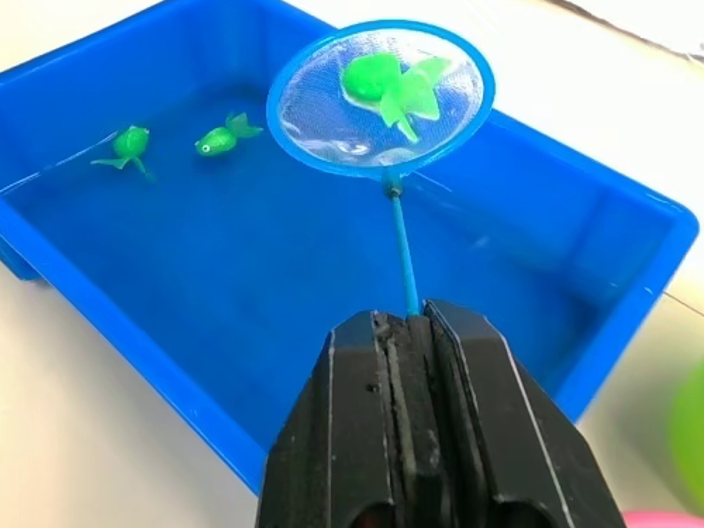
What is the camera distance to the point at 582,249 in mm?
256

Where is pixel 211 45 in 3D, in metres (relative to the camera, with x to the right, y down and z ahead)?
(-0.084, -0.131, 0.336)

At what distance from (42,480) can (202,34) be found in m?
0.25

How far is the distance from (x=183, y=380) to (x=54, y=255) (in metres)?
0.08

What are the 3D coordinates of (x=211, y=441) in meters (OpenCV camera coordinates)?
(-0.042, 0.053, 0.164)

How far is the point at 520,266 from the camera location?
0.27 metres

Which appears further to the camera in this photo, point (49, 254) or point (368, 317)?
point (49, 254)

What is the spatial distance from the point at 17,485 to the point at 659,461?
10.35 inches

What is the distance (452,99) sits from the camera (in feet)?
0.59

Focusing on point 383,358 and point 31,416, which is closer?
point 383,358

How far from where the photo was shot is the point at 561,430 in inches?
2.41

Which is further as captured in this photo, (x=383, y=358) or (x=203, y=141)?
(x=203, y=141)

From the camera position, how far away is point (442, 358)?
0.239 ft

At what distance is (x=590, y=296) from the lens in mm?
259

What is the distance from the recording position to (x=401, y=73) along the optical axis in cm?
18.7

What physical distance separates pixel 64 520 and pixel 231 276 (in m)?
0.12

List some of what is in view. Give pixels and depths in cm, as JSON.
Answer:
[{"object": "green fish", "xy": [392, 82], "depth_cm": 18.6}]

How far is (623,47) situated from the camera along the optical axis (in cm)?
43.4
